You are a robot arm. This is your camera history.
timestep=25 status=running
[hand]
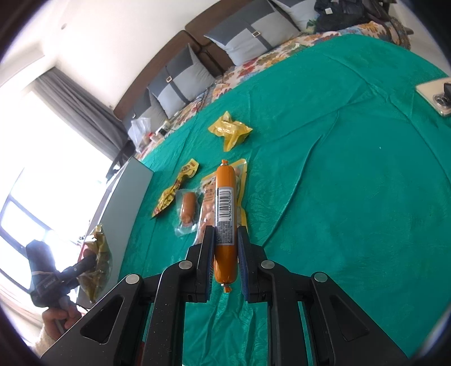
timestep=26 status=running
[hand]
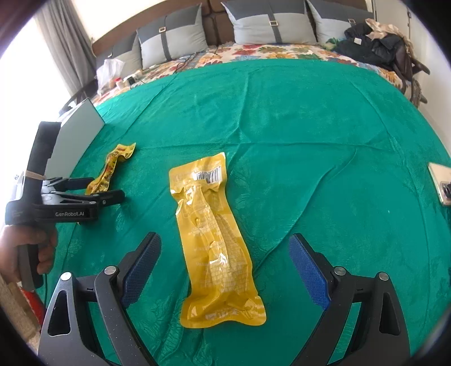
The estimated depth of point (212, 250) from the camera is 12.8 cm.
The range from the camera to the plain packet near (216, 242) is 13.0 cm.
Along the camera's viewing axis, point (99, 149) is 31.2 cm out.
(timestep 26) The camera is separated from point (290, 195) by 15.8 cm.
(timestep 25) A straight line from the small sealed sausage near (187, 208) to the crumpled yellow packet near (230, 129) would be 16.9 cm long.
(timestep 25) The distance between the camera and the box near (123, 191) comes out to 47.2 cm.
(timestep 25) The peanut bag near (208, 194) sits 24.3 cm from the camera.
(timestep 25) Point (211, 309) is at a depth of 16.3 cm.
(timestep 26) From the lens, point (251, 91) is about 28.8 cm away.
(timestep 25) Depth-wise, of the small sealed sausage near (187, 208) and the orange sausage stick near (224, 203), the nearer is the orange sausage stick.
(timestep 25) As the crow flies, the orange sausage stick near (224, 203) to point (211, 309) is 13.4 cm.
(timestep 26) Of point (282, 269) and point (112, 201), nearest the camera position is point (282, 269).
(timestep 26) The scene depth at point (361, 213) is 12.8 cm.
